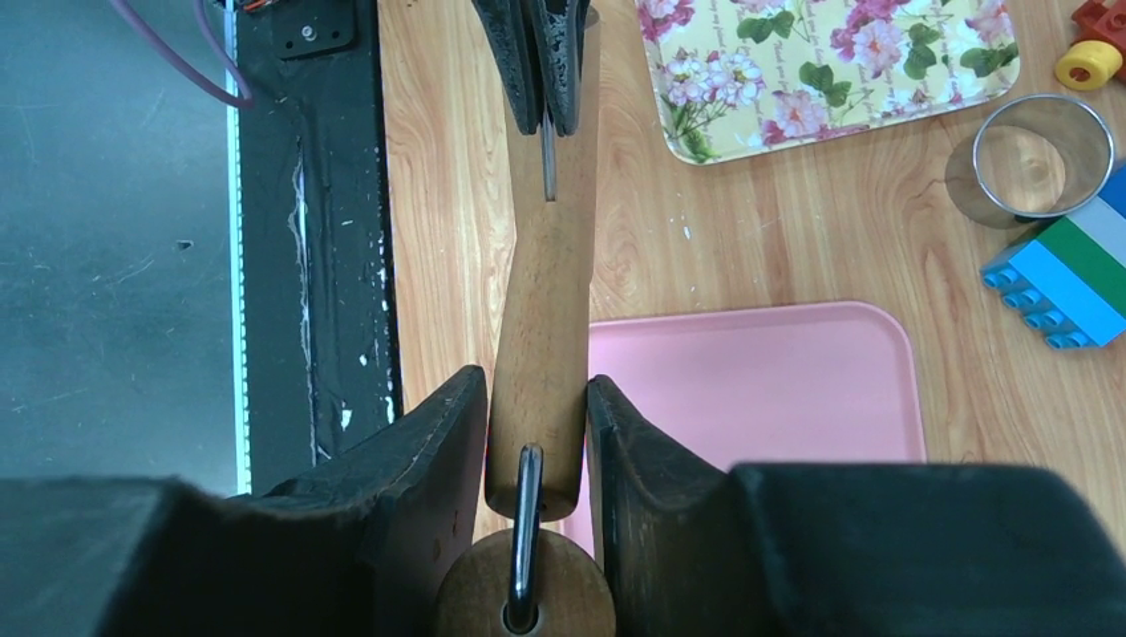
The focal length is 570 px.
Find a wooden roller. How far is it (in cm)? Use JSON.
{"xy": [537, 414], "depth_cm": 12.1}
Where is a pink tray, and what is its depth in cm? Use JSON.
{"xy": [776, 384], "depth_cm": 36.0}
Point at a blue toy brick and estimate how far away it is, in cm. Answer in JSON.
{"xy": [1033, 262], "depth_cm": 31.3}
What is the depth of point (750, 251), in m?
0.373
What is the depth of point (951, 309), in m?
0.347
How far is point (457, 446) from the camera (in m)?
0.115
